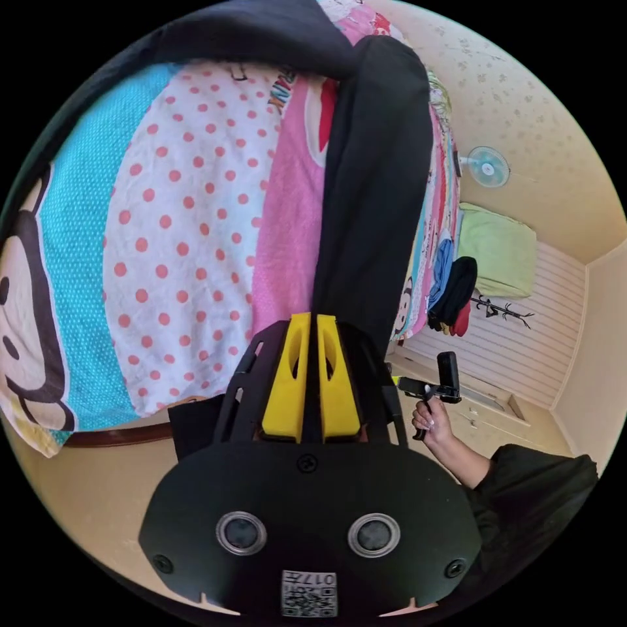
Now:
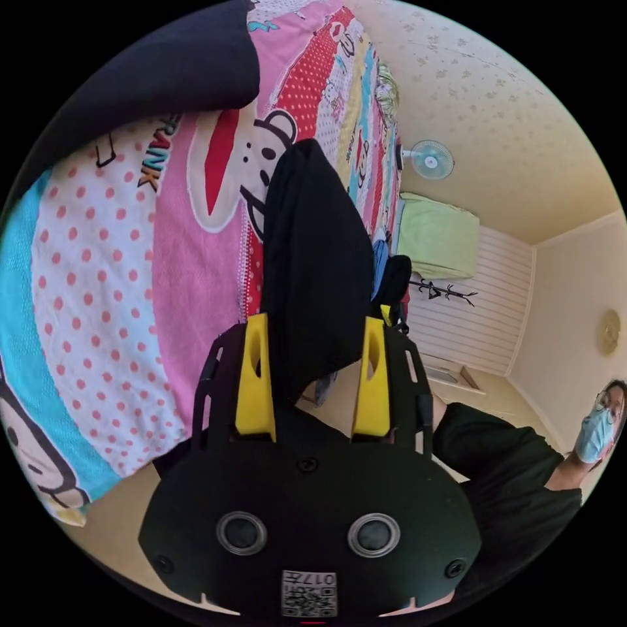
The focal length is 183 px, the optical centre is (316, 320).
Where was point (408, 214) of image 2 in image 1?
[467, 225]
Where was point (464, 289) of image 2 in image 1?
[521, 309]
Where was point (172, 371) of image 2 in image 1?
[260, 275]
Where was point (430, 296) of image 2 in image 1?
[488, 314]
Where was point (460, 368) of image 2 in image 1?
[508, 397]
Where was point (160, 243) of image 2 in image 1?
[282, 155]
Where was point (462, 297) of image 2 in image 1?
[518, 318]
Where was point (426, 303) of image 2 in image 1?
[483, 322]
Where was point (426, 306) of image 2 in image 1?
[483, 325]
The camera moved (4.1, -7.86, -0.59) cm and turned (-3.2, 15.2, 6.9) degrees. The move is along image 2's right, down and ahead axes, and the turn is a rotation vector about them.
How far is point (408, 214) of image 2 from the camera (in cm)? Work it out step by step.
In image 1: (467, 225)
Lens distortion: too large to triangulate
Estimated depth: about 165.1 cm
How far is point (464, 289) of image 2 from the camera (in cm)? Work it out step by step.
In image 1: (521, 309)
Lens distortion: too large to triangulate
Estimated depth: about 177.7 cm
